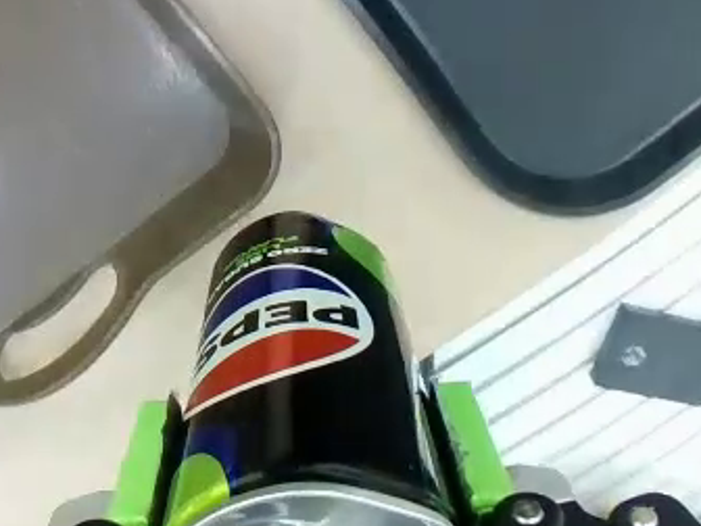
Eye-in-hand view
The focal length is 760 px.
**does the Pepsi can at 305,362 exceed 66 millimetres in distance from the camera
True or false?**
true

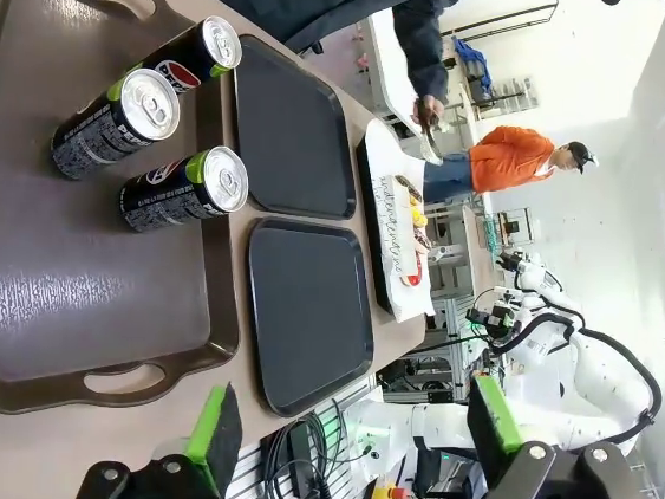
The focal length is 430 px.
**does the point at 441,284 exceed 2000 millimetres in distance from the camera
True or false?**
true

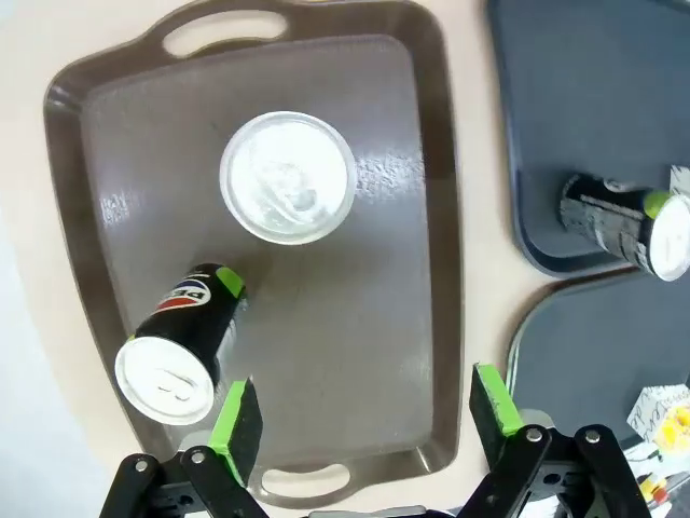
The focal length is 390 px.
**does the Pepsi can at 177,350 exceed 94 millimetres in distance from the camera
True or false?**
true

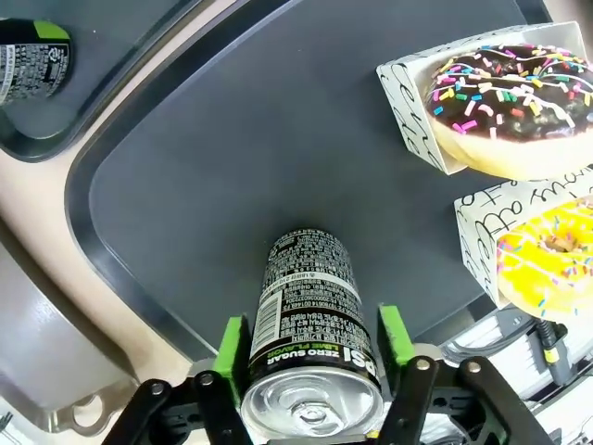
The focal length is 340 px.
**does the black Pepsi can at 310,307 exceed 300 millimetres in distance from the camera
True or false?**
false

